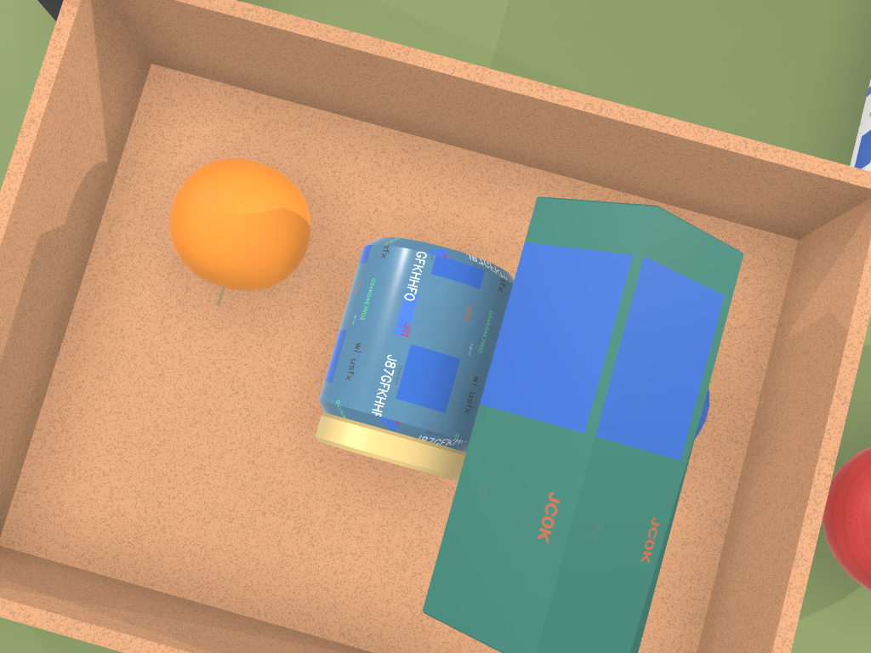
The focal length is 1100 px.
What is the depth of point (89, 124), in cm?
57.0
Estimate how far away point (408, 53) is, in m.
0.516
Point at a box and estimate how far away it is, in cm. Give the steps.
Position in the image: (583, 429)
Opposite edges: (479, 402), (689, 458)
Size in pixels = √((689 − 479)² + (458 − 402)²) = 217 px
Actual size ≈ 10.1 cm
Distance from the camera = focal length × actual size / size in pixels = 1100 × 10.1 / 217 = 51.2 cm
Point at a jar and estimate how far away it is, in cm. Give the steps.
Position in the image: (413, 354)
Opposite edges: (383, 460), (442, 246)
Size in pixels = √((442 − 383)² + (460 − 246)²) = 222 px
Actual size ≈ 10.8 cm
Distance from the camera = focal length × actual size / size in pixels = 1100 × 10.8 / 222 = 53.5 cm
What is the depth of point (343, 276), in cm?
62.2
